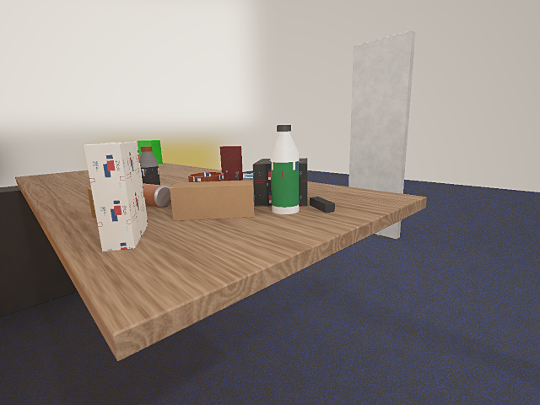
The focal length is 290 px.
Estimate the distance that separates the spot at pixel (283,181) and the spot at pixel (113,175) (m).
0.309 meters
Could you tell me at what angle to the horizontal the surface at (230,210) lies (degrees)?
90 deg
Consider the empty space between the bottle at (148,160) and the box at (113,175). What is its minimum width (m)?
0.297 meters
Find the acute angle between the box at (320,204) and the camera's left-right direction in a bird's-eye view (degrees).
71 deg
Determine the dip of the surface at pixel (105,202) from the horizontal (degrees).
90 deg
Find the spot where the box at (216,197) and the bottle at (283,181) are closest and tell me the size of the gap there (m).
0.039 meters
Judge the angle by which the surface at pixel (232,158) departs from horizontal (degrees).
90 deg
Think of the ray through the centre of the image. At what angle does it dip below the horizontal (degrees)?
14 deg
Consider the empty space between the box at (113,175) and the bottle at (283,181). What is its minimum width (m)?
0.252 meters
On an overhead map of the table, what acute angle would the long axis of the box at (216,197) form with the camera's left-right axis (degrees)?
4 deg
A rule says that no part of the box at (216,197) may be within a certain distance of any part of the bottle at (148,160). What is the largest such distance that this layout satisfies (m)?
0.246 meters
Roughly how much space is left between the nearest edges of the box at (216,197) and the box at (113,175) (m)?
0.048 meters
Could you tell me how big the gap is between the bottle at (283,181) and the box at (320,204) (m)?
0.039 meters
